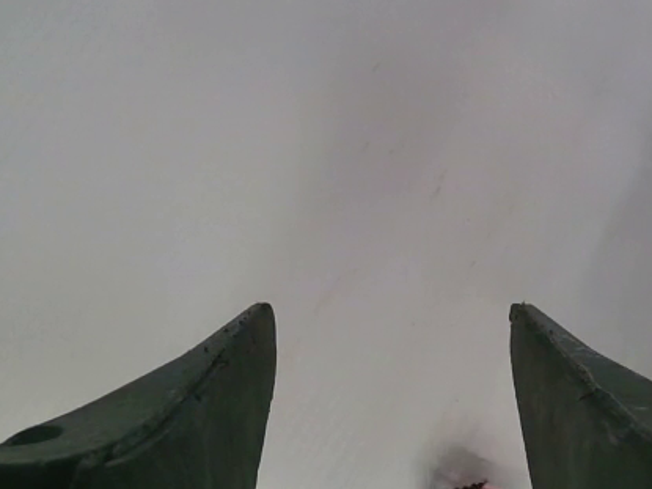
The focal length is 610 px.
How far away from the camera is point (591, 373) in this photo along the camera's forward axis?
9.4cm

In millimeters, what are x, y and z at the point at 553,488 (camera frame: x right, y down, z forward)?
(41, 44, 105)

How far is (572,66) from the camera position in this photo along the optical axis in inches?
14.51

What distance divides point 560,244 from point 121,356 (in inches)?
10.05

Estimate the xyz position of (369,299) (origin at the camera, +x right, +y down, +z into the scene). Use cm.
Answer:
(2.5, 3.0, 33.9)

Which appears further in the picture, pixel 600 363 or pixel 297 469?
pixel 297 469

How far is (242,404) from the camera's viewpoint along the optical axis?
12.1 centimetres

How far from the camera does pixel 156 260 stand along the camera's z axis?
1.040 ft

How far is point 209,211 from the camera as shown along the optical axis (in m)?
0.323

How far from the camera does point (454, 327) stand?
0.349m

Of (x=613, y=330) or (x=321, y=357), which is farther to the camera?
(x=613, y=330)

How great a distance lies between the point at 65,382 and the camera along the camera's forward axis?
308mm

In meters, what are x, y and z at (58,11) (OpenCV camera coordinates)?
(-0.128, -0.112, 0.310)

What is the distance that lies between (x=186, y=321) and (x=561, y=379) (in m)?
0.246

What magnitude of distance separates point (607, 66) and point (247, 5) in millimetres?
226

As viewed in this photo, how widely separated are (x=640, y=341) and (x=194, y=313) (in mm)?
277

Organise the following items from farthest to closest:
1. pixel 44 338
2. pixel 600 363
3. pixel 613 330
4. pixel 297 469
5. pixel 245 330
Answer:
pixel 613 330 > pixel 297 469 > pixel 44 338 > pixel 245 330 > pixel 600 363

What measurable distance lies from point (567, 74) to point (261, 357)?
1.024 ft

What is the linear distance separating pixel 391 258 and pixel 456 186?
0.189 ft

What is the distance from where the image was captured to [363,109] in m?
0.340

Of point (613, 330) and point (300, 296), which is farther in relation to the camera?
point (613, 330)

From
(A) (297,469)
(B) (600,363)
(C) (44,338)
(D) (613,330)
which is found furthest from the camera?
(D) (613,330)

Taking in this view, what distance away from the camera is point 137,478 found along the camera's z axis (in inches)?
2.96
